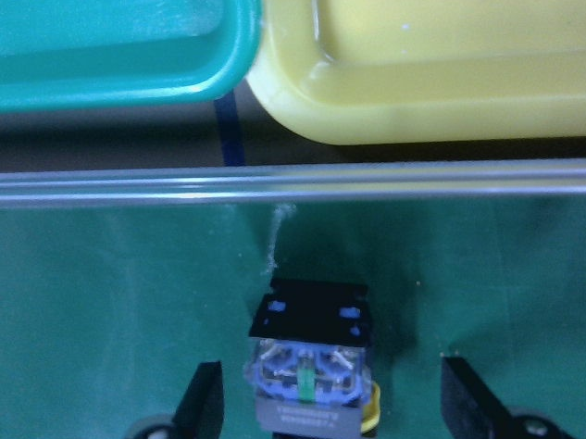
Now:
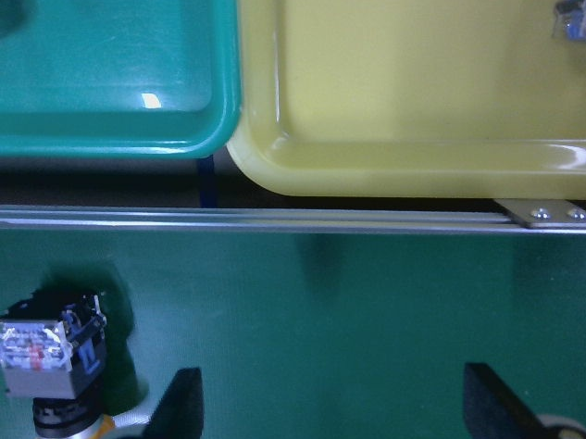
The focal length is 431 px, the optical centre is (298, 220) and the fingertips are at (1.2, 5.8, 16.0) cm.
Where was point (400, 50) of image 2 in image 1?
out of view
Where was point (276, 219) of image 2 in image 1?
[315, 183]
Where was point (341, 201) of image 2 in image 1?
[408, 149]
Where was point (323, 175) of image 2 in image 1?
[383, 112]
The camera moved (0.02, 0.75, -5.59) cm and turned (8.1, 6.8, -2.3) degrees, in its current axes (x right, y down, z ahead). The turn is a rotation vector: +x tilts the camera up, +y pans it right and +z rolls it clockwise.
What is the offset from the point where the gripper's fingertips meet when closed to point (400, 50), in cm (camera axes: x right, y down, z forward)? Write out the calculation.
Match in image 1: out of view, so can't triangulate
Depth: about 21.5 cm
Right of the camera = (x - centre x) * depth / focal length = (400 - 298) * 21.5 / 431 = 5.1 cm
Down from the camera = (y - centre y) * depth / focal length = (50 - 220) * 21.5 / 431 = -8.5 cm
From the fingertips = (right, down, depth) - fingertips = (5.1, -8.5, 21.5) - (1.2, 5.8, 16.0) = (3.9, -14.3, 5.5) cm
Between the fingers? no
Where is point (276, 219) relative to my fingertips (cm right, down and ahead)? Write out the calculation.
Match in image 1: (315, 183)
Lens distortion: small
With the camera's turn undone = (315, 183) rotated by (-8.1, -6.8, 2.3) degrees = (264, 244)
Parallax in y = 244 - 219 = 25 px
Pixels from centre = 244 - 220 = 24 px
Depth = (focal length * move down - pixels from centre * move ahead) / parallax = (431 * 0.75 - 24 * (-5.59)) / 25 = (323.25 - (-134.16)) / 25 = 457.41 / 25 = 18.3 cm
Right of the camera = (x - centre x) * depth / focal length = (276 - 298) * 18.3 / 431 = -0.9 cm
Down from the camera = (y - centre y) * depth / focal length = (219 - 220) * 18.3 / 431 = 0.0 cm
From the fingertips = (right, down, depth) - fingertips = (-0.9, 0.0, 18.3) - (1.2, 5.8, 16.0) = (-2.1, -5.8, 2.3) cm
Between the fingers? no
